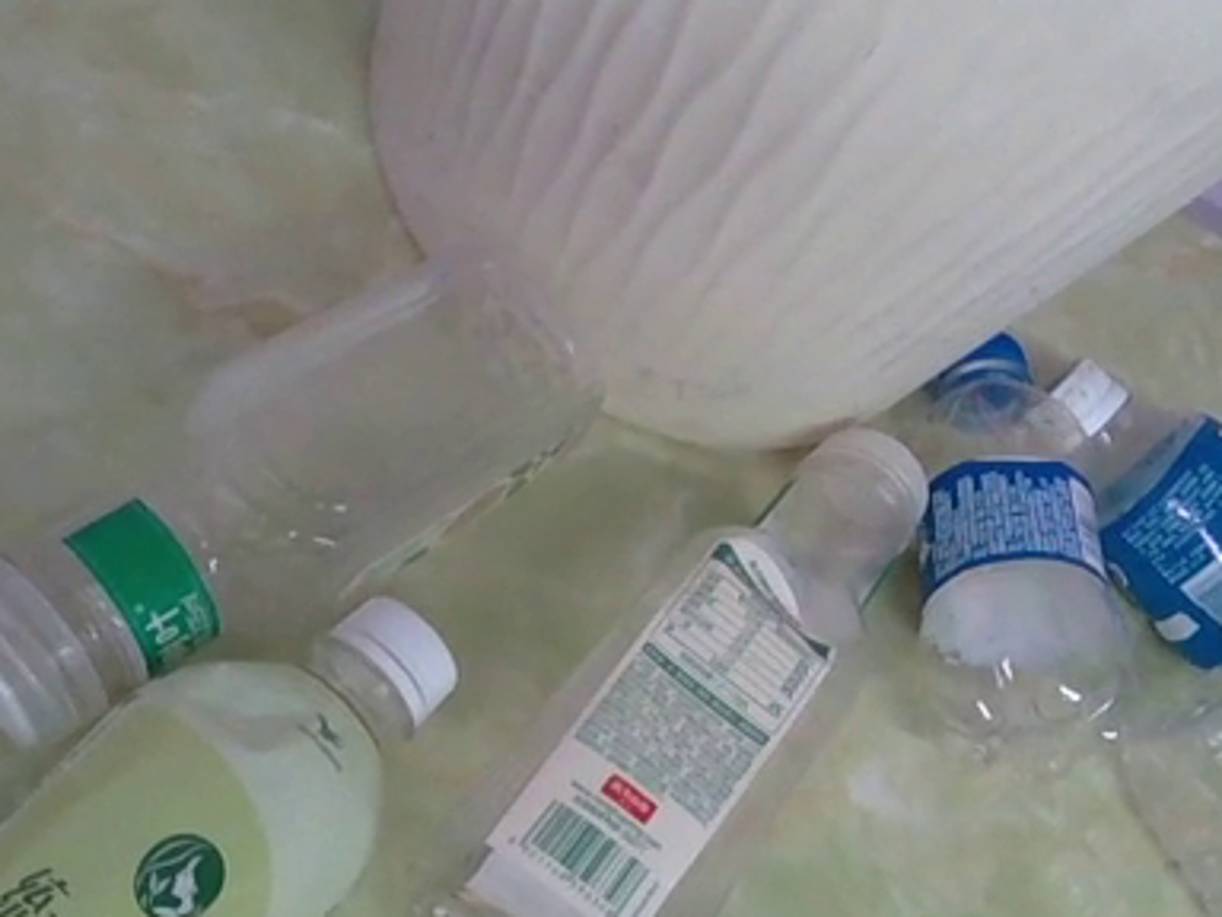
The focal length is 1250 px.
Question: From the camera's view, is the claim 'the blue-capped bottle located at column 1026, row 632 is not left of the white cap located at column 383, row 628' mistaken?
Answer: No.

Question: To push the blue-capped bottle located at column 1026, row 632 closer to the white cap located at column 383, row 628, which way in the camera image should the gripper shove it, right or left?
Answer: Left.

